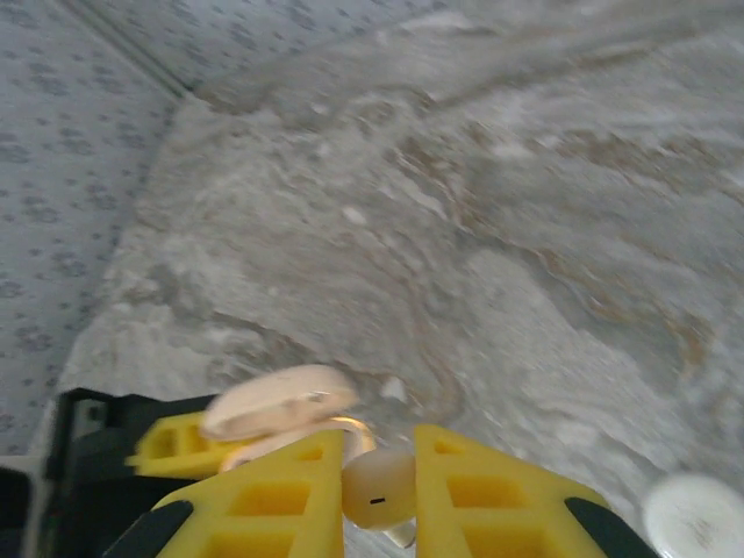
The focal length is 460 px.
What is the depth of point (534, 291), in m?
0.326
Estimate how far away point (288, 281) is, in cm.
46.1
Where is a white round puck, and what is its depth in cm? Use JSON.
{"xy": [693, 514], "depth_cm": 22.1}
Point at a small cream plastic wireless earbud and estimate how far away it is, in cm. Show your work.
Location: (378, 481)
Endpoints: (378, 449), (378, 529)
Span in the image = 529 - 449 = 80 px
True span ~ 1.5 cm
Distance = focal length * true span / span in the image = 460 * 1.5 / 80 = 8.6 cm
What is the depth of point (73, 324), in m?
0.688
